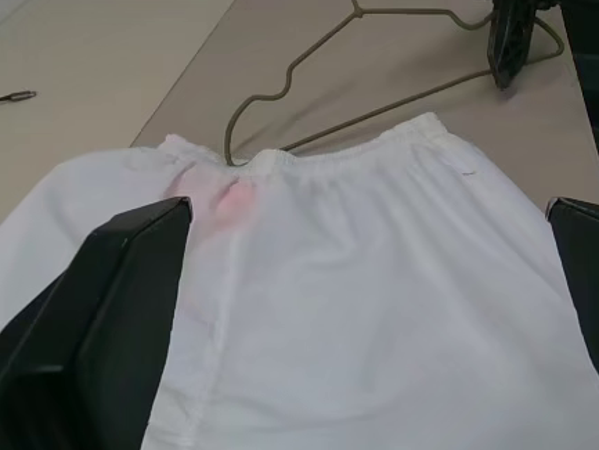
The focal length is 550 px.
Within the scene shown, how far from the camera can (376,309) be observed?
1.090ft

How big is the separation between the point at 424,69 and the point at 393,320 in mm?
276

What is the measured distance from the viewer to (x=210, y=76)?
0.58 meters

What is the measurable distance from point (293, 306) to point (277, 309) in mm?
11

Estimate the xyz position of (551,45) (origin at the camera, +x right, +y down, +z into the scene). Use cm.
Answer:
(23.3, -16.7, 48.9)

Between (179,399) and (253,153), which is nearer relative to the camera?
(179,399)

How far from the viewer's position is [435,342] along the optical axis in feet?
1.01

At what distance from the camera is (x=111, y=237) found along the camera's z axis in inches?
3.09

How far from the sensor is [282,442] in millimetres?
292

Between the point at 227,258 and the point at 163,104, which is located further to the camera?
the point at 163,104

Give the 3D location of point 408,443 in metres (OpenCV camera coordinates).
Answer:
(0.054, 0.108, 0.276)

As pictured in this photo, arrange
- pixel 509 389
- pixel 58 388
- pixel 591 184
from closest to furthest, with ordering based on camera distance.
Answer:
pixel 58 388, pixel 509 389, pixel 591 184

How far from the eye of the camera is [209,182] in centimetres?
43.9

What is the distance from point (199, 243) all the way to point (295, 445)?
6.50 inches

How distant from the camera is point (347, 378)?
1.008ft

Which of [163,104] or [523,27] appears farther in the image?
[163,104]

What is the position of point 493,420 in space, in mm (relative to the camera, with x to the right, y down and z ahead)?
(96, 96, 273)

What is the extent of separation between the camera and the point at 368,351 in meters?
0.32

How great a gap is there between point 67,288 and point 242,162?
402mm

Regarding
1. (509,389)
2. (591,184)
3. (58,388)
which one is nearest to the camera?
(58,388)

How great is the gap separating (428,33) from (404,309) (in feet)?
1.10

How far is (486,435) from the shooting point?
270mm
